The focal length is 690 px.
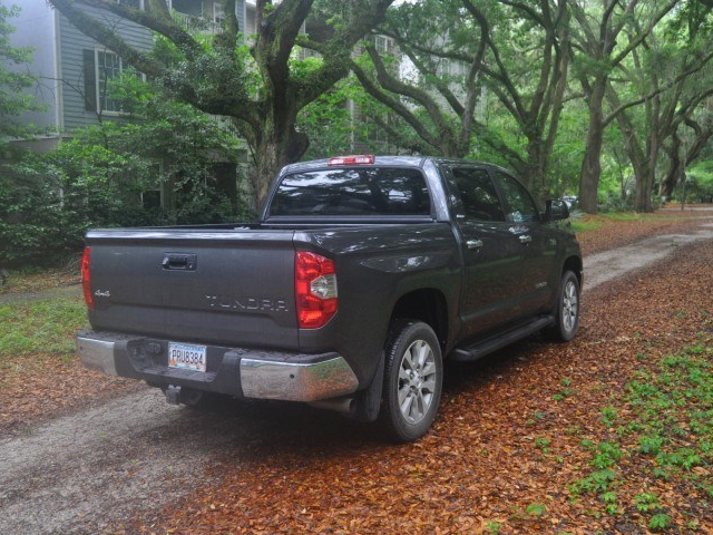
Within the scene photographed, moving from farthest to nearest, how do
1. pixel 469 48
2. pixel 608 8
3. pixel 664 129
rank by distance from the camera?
pixel 664 129
pixel 608 8
pixel 469 48

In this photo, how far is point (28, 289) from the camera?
11.8 m

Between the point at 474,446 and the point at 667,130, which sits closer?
the point at 474,446

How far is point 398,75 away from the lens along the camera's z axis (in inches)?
989

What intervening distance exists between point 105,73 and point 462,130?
9.44 meters

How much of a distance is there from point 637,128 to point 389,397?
37.8m

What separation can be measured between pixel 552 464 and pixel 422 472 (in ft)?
2.55

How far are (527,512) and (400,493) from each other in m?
0.69

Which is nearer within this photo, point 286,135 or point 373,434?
point 373,434

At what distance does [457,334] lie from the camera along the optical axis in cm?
518

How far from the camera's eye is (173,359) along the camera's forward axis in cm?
425

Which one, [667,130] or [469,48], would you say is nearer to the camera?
[469,48]

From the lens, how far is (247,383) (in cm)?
383

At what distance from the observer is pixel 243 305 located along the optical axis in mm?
3954

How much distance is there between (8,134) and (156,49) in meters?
3.59

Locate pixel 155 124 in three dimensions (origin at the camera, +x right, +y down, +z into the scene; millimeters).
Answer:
(-4475, -3186, 15166)

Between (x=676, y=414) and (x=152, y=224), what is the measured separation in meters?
12.6

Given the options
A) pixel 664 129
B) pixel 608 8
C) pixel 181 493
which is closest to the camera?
pixel 181 493

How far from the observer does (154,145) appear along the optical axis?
15.2 meters

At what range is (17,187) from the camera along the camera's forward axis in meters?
13.4

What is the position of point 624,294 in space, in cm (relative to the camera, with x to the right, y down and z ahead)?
(399, 41, 1031)

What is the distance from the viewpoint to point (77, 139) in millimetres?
15005

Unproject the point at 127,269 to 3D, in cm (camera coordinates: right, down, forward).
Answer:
(-150, 1, 445)
